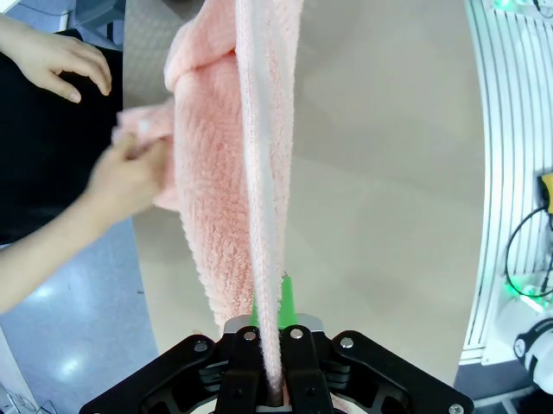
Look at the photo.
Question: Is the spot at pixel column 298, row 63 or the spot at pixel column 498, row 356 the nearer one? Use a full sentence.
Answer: Depth-wise, of the spot at pixel column 298, row 63 and the spot at pixel column 498, row 356, the nearer is the spot at pixel column 298, row 63.

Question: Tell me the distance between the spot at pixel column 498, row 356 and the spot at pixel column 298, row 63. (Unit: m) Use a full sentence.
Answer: The distance from the spot at pixel column 498, row 356 to the spot at pixel column 298, row 63 is 0.797 m.

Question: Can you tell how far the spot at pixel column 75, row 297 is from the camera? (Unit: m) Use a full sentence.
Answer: The spot at pixel column 75, row 297 has a depth from the camera of 1.742 m.

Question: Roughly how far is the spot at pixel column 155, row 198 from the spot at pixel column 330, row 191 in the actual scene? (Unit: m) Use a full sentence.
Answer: The distance of the spot at pixel column 155, row 198 from the spot at pixel column 330, row 191 is about 0.248 m.

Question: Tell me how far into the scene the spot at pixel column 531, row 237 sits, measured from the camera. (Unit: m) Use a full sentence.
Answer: In camera coordinates, the spot at pixel column 531, row 237 has a depth of 0.536 m.

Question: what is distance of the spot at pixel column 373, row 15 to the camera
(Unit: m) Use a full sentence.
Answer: From where the picture was taken, the spot at pixel column 373, row 15 is about 0.397 m away.

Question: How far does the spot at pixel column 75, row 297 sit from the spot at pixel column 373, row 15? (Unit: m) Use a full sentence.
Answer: distance from the spot at pixel column 373, row 15 to the spot at pixel column 75, row 297 is roughly 2.182 m

